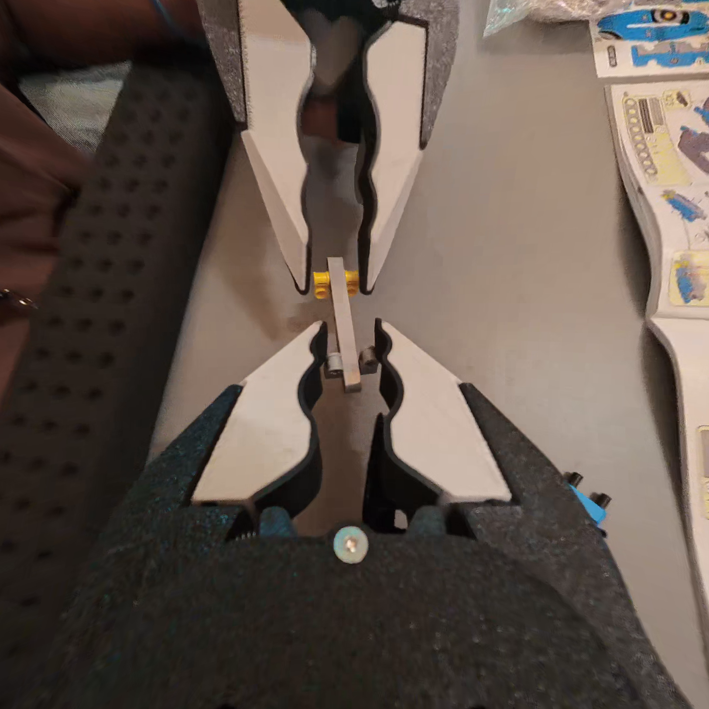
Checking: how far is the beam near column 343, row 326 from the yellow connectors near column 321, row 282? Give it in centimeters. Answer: 2.7 centimeters
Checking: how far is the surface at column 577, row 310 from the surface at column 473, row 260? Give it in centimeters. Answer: 7.1 centimeters
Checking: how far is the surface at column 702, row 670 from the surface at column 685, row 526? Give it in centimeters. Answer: 6.3 centimeters
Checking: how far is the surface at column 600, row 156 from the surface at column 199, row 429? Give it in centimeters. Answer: 29.9 centimeters
